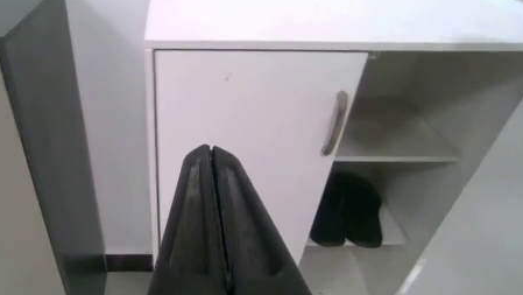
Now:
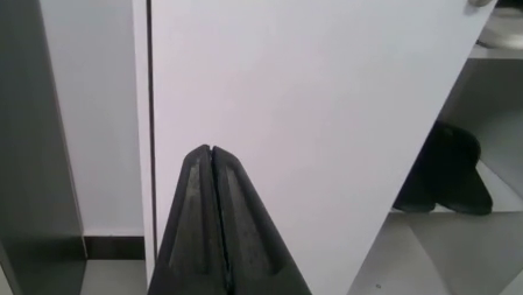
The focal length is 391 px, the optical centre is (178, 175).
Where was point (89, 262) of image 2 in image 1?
[108, 274]
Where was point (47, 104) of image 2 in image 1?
[85, 168]
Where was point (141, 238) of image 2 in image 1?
[149, 256]
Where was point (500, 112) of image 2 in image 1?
[395, 175]
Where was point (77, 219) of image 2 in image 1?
[101, 241]
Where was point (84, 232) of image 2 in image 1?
[105, 251]
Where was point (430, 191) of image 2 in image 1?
[344, 230]
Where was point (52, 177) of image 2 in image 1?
[87, 217]
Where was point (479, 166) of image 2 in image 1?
[382, 211]
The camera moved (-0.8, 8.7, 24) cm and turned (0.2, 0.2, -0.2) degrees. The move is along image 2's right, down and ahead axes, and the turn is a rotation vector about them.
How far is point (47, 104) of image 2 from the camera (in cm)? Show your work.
In image 1: (85, 168)
Lens distortion: small
With the camera's turn undone = (85, 168) rotated by (-0.2, -0.2, 0.2) degrees = (84, 169)
Shift in y = 169 - 104 = 65 px
Pixels from centre = 169 - 175 = -6 px
Depth = (focal length × move down - pixels from centre × move ahead) / shift = (391 × 8.7 - (-6) × 24) / 65 = (3401.7 - (-144)) / 65 = 3545.7 / 65 = 54.5 cm
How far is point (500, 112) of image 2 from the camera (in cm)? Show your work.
In image 1: (395, 175)
Lens distortion: small
With the camera's turn undone = (395, 175) rotated by (-0.2, -0.2, 0.2) degrees = (393, 177)
Shift in x = 393 - 500 = -107 px
Pixels from centre = 393 - 178 = 215 px
Depth = (focal length × move right - pixels from centre × move ahead) / shift = (391 × (-0.8) - 215 × 24) / (-107) = (-312.8 - 5160) / (-107) = -5472.8 / (-107) = 51.1 cm
